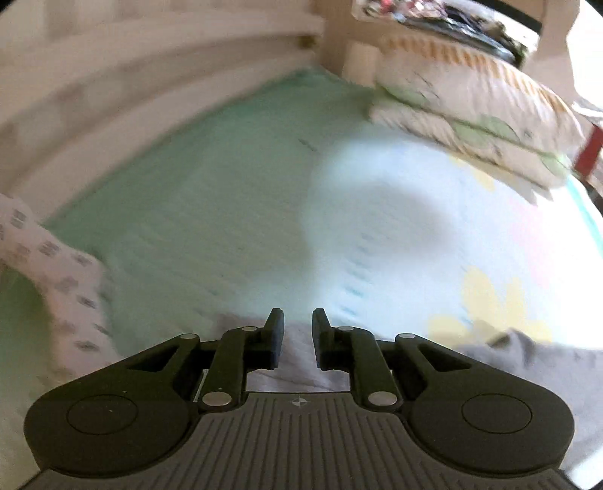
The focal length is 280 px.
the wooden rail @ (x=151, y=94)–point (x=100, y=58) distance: 123 millimeters
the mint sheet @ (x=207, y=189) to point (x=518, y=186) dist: 782 millimeters
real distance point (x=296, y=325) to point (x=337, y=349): 196 millimeters
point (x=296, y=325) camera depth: 288 millimeters
